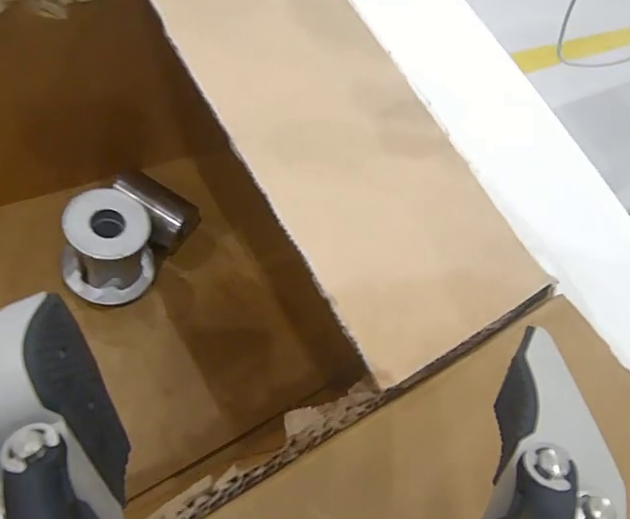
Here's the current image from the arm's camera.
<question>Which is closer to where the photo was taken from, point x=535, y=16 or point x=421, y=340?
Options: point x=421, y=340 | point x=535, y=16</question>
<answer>point x=421, y=340</answer>
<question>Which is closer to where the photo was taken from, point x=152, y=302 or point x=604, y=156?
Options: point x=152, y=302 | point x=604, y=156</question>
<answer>point x=152, y=302</answer>
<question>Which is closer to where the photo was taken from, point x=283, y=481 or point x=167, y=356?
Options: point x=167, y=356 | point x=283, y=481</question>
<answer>point x=283, y=481</answer>
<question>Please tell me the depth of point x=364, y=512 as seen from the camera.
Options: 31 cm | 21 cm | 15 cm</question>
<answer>15 cm</answer>
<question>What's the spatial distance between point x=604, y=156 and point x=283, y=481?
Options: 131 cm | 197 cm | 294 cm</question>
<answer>197 cm</answer>
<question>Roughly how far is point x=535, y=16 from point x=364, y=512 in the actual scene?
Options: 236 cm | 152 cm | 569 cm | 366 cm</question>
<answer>236 cm</answer>
